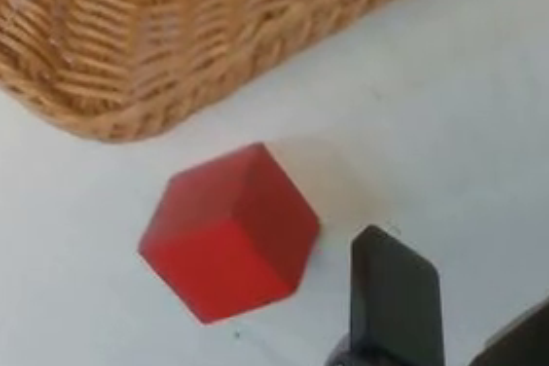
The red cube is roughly 2.7 inches across.
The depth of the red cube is 18.3 inches.
